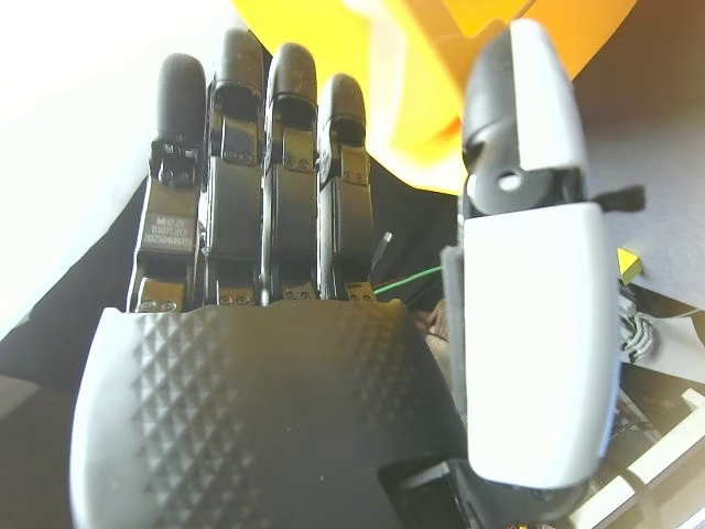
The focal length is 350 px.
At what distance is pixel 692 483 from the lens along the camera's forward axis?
0.44 m

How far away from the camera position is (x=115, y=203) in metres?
0.51

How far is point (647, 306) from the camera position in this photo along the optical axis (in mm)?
1023

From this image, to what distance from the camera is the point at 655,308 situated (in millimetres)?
1000

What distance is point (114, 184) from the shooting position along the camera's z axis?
0.49 m

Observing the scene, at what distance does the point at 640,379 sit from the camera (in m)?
1.62

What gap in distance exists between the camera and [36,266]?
0.51 metres

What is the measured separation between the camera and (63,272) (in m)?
0.53

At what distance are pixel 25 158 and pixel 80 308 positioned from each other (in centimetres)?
23.4

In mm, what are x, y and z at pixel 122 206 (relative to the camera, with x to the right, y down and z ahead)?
(-346, -116, 512)

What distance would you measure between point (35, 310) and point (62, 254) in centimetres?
11.8

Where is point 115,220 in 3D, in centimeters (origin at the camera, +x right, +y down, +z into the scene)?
(-35.9, -9.5, 51.5)

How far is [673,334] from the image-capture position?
1017 mm

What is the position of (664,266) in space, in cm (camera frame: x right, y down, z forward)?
(36.1, -2.1, 39.1)
